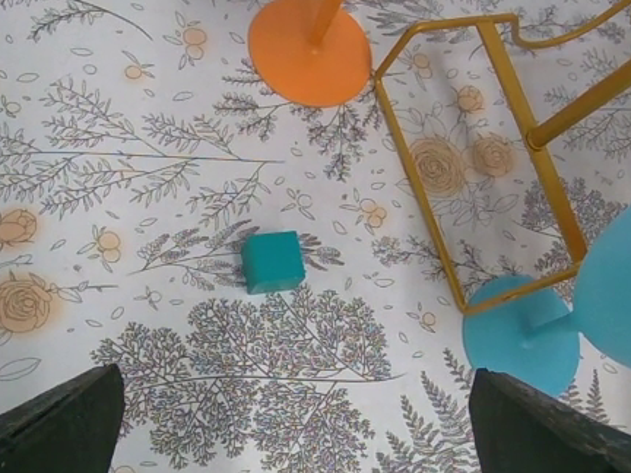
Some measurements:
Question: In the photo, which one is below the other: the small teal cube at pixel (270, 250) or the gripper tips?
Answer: In the photo, the gripper tips are below the small teal cube at pixel (270, 250).

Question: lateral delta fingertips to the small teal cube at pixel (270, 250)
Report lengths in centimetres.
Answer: About 1.3 cm left, I think.

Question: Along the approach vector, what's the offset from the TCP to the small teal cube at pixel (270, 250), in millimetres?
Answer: Something like 139 mm.

